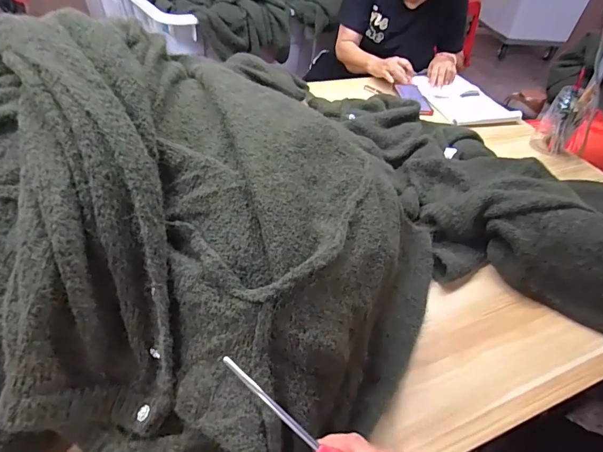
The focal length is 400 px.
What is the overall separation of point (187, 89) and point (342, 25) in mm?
918

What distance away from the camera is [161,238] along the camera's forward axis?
1.329 feet

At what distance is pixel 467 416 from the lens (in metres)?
0.50

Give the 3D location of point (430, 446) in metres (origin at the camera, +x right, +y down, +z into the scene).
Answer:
(0.153, 0.262, 0.467)

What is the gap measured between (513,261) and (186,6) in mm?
1309

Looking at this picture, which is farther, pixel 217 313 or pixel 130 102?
pixel 130 102

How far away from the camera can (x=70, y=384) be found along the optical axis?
1.235 feet

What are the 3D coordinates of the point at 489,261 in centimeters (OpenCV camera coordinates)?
(32.2, 6.1, 67.5)

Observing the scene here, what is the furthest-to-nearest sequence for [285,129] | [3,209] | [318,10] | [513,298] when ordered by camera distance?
[318,10], [513,298], [285,129], [3,209]

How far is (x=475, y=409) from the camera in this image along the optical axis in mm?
506

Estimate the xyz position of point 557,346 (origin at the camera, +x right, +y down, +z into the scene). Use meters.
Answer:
(0.373, 0.176, 0.570)

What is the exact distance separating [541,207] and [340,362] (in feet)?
1.43

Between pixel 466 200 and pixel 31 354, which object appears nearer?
pixel 31 354

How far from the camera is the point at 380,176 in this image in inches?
23.69

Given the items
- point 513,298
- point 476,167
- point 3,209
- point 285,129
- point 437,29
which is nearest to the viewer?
point 3,209

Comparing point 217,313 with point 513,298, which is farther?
point 513,298

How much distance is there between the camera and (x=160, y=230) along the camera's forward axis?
0.41 metres

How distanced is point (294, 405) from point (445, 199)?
46.5 centimetres

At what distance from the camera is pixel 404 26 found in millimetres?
1270

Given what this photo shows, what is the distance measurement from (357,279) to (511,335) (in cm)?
30.0

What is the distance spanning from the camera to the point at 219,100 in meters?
0.50

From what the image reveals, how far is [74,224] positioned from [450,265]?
52.3 centimetres

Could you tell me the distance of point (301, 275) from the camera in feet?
1.26
